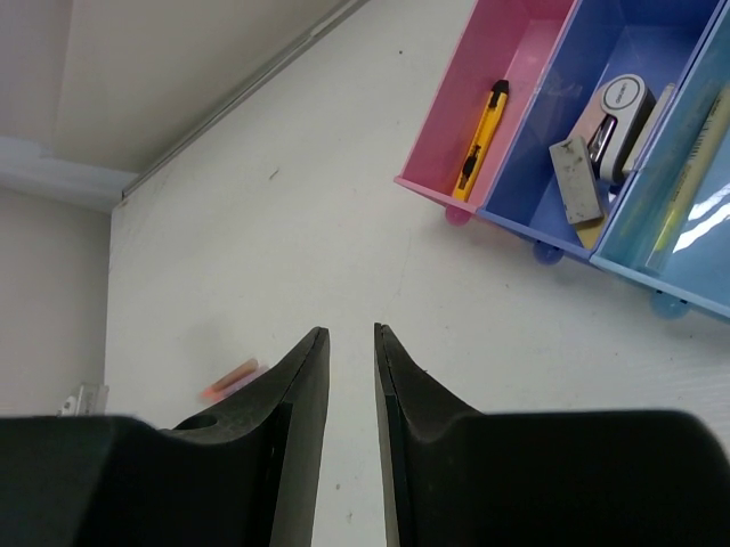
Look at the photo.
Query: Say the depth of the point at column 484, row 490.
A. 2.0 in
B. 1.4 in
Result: B
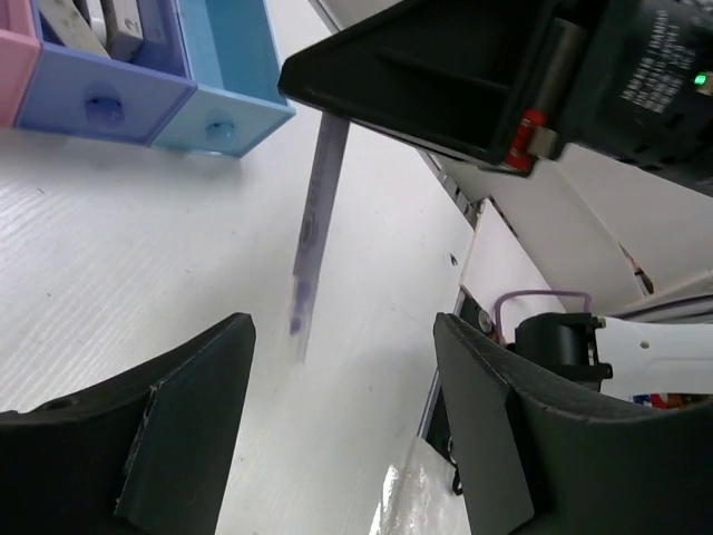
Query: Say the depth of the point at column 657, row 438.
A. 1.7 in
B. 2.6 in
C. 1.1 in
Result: A
